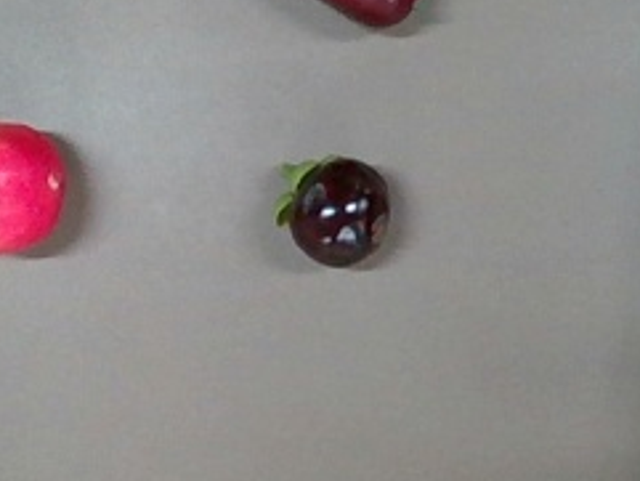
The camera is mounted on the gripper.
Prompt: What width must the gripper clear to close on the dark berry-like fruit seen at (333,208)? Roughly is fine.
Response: About 6 centimeters.

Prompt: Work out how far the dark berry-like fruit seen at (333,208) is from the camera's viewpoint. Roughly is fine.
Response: About 57 centimeters.

